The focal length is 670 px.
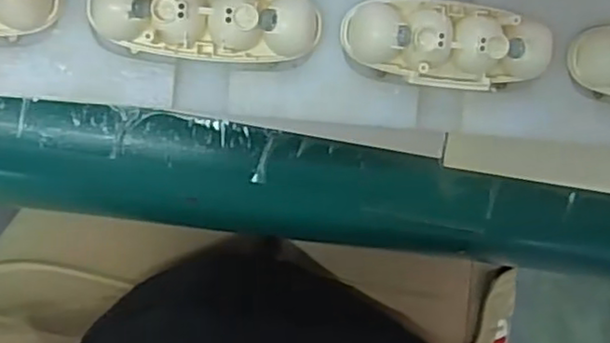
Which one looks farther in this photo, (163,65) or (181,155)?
(181,155)

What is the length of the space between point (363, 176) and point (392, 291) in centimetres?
18.8

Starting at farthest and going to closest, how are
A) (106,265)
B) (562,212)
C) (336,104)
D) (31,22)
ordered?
(106,265)
(562,212)
(336,104)
(31,22)

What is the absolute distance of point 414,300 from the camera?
397mm

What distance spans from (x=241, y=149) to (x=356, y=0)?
6.2 cm

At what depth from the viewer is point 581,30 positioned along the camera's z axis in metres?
0.205

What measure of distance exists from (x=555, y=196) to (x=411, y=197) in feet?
0.171

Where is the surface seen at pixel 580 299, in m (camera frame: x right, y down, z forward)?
(0.476, 0.219, 1.141)

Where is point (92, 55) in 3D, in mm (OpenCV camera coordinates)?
(-61, -34, 194)

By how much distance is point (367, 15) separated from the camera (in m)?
0.190

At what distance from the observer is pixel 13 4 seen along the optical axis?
7.04 inches

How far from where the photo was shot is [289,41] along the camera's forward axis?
189 mm

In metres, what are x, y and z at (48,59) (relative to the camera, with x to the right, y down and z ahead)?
(-0.072, -0.032, 0.192)

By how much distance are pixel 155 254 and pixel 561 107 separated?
0.254 meters

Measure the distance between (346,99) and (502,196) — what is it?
70mm

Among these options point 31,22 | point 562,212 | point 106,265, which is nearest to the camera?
point 31,22

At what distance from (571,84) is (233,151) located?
0.112 metres

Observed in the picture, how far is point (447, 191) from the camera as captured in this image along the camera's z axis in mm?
230

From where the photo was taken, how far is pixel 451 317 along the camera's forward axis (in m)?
0.394

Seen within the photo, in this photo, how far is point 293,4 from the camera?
0.608ft

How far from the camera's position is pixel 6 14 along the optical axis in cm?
17.9

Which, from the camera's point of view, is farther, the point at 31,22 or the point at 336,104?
the point at 336,104
